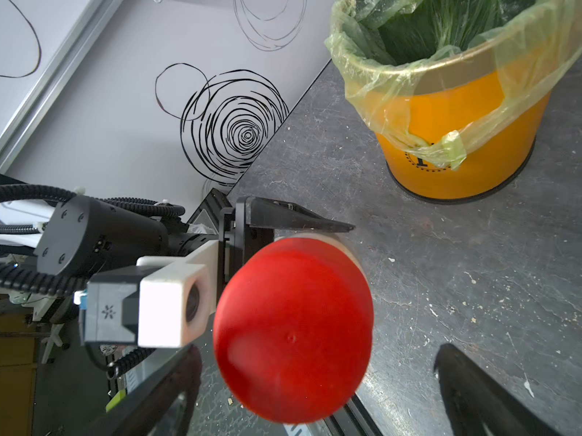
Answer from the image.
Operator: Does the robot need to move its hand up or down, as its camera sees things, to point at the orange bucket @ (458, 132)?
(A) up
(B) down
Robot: (A)
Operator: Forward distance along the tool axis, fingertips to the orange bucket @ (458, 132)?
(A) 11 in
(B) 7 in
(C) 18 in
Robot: (B)
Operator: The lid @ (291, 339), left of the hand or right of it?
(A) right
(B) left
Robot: (B)
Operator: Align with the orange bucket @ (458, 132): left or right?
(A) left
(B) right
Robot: (B)
